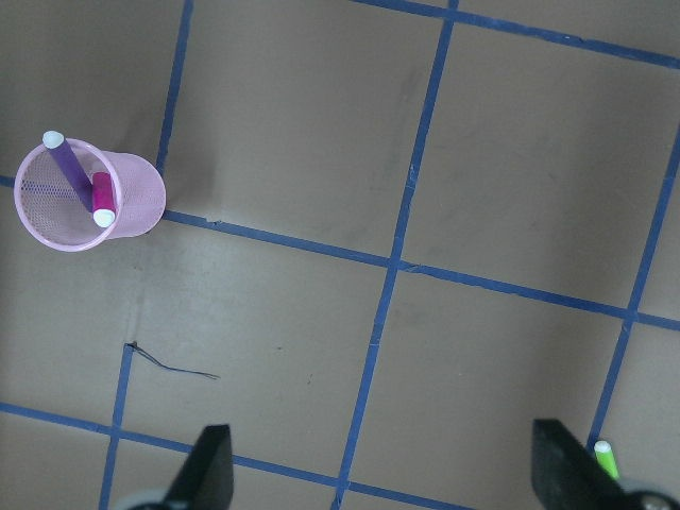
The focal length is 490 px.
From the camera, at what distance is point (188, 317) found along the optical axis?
504 mm

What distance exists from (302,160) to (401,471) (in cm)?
33.5

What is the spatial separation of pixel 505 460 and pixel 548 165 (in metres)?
0.30

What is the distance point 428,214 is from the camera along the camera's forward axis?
0.48 meters

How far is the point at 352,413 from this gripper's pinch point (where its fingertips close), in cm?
36.6

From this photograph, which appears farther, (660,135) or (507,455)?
(507,455)

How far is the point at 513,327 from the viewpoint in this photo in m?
0.49

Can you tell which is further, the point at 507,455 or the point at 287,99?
the point at 507,455

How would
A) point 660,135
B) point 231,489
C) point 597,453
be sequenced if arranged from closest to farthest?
point 231,489, point 660,135, point 597,453

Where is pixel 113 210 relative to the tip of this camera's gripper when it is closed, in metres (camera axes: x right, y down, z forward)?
(-0.193, -0.093, 0.231)

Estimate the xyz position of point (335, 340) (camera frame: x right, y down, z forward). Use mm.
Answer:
(-7, 87, 501)

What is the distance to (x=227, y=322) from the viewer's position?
1.651ft

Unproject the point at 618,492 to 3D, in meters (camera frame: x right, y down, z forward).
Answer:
(0.063, 0.054, 0.111)

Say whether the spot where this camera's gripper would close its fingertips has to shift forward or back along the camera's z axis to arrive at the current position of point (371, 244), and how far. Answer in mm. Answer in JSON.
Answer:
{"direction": "forward", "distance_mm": 327}

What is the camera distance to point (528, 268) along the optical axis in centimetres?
48.4

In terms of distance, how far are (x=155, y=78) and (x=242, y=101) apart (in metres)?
0.09

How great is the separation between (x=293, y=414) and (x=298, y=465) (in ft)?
0.19

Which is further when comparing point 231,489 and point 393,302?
point 393,302

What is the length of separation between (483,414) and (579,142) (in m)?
0.28

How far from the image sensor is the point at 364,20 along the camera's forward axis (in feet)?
1.51

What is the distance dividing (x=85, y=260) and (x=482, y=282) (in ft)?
1.31

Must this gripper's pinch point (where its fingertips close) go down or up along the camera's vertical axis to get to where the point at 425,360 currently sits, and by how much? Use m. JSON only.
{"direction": "down", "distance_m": 0.049}

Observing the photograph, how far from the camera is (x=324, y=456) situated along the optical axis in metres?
0.52

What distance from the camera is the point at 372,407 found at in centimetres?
50.8

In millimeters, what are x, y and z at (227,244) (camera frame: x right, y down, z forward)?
(-114, -10, 493)

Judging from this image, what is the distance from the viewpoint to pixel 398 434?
511mm

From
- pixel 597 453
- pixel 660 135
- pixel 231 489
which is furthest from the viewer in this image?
pixel 597 453
